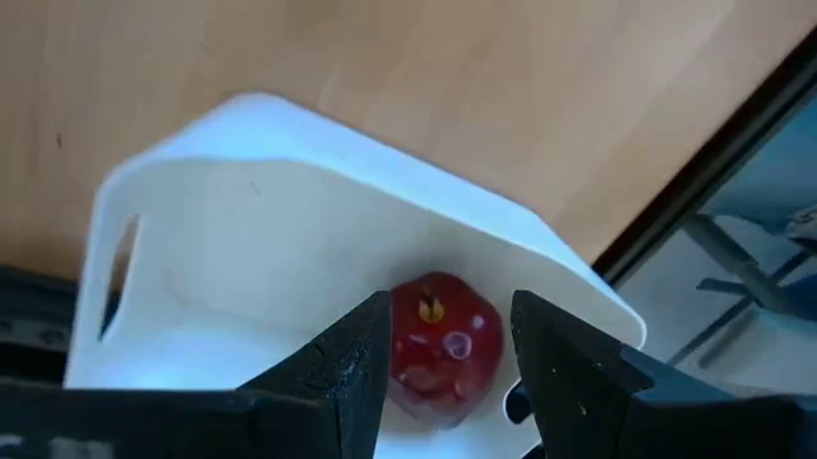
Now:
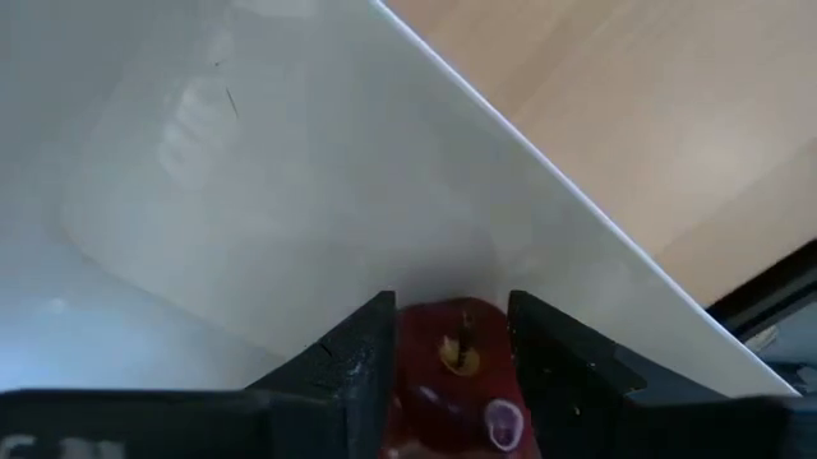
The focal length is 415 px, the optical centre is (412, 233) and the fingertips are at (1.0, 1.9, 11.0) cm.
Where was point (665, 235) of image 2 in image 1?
[567, 189]
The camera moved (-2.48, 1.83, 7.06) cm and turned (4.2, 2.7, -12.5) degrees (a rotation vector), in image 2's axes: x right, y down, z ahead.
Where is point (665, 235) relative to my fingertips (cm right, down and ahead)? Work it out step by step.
Match in image 1: (567, 189)
Lens distortion: small
Without the rotation = (567, 189) rotated by (-4.2, -2.7, 12.5) degrees = (547, 252)
Shift in x = 547 − 665 = -118 px
Pixels from centre = 547 − 412 = 135 px
Depth = (focal length × move right − pixels from centre × move ahead) / shift = (415 × (-2.48) − 135 × 7.06) / (-118) = (-1029.2 − 953.1) / (-118) = -1982.3 / (-118) = 16.8 cm
Right of the camera ≈ 10.4 cm
Down from the camera ≈ 0.1 cm
Offset = (right, down, depth) − fingertips = (10.4, 0.1, 16.8) − (1.0, 1.9, 11.0) = (9.4, -1.8, 5.8) cm
Between the fingers? no
